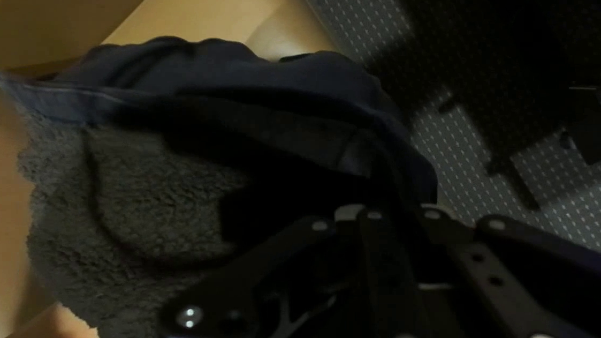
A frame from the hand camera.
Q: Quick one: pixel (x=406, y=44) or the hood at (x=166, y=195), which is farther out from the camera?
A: The more distant is pixel (x=406, y=44).
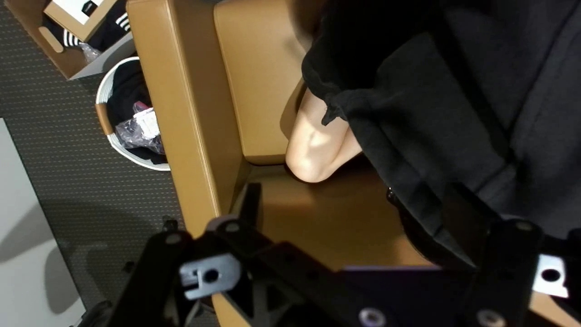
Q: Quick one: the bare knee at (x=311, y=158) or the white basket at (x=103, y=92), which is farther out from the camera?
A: The more distant is the white basket.
